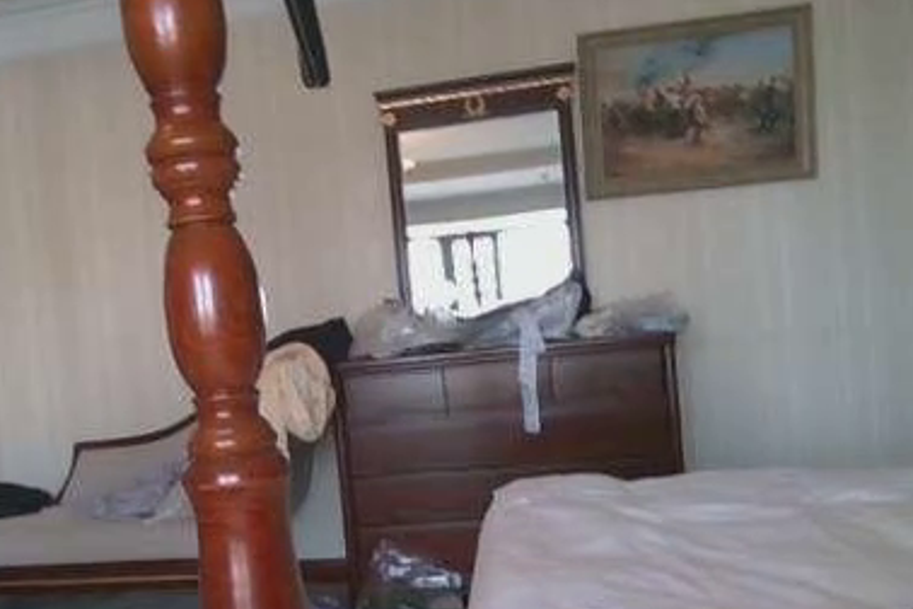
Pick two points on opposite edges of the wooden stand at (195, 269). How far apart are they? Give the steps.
Real size ≈ 6.8 cm
Opposite edges: (165, 274), (251, 262)
Apparent size = sqrt((251 - 165)^2 + (274 - 262)^2) = 87 px
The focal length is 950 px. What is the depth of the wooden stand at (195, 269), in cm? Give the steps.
Distance from the camera = focal length * real size / apparent size = 950 * 6.8 / 87 = 74.3 cm
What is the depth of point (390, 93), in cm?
366.8
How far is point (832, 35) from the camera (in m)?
3.418
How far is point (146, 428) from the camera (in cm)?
405.7
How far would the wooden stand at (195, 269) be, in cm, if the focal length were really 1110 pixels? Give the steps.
Distance from the camera = focal length * real size / apparent size = 1110 * 6.8 / 87 = 86.8 cm
